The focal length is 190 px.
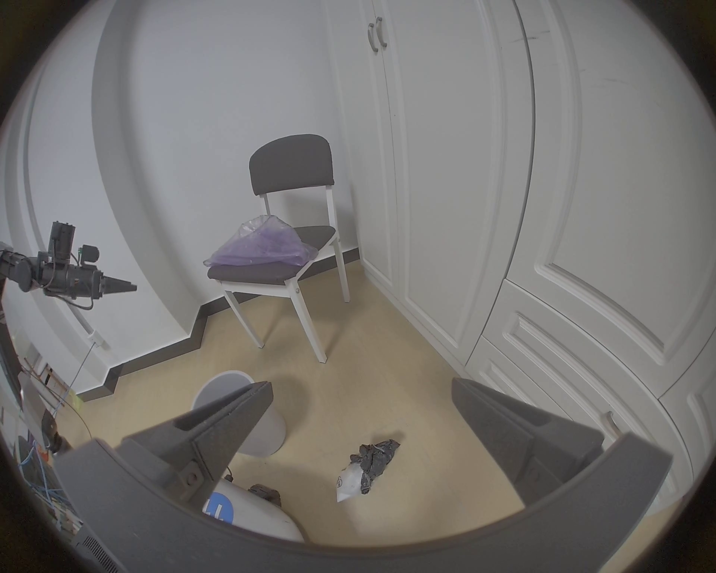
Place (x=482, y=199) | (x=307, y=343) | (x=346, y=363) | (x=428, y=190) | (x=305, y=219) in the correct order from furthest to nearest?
(x=305, y=219)
(x=307, y=343)
(x=346, y=363)
(x=428, y=190)
(x=482, y=199)

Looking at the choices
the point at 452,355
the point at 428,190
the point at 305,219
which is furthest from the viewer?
the point at 305,219

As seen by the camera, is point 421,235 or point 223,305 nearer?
point 421,235

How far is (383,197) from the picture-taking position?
0.659 metres

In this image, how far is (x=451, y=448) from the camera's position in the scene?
1.434 ft

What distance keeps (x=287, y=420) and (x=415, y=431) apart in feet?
1.410

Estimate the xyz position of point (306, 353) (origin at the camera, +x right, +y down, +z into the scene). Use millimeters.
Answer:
(-225, 287, 795)

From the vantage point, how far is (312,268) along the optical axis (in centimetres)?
126.1

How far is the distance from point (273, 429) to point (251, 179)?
0.936 metres

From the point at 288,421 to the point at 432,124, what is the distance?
0.956m

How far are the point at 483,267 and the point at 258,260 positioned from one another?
0.589m

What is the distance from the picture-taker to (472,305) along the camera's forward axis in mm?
457

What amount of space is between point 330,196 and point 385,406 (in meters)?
0.788

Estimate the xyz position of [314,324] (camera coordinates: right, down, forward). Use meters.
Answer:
(-0.215, 0.183, 0.928)

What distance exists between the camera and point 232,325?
38.49 inches

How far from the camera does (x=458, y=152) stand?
1.062 feet

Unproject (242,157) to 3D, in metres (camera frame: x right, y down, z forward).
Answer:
(-0.583, -0.651, 0.765)

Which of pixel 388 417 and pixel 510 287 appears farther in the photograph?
pixel 388 417

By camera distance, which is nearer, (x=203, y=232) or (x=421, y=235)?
(x=421, y=235)

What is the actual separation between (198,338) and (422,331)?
3.858 ft

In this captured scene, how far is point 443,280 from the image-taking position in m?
0.537

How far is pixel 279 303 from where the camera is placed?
3.588 ft

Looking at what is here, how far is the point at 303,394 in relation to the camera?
2.109 feet
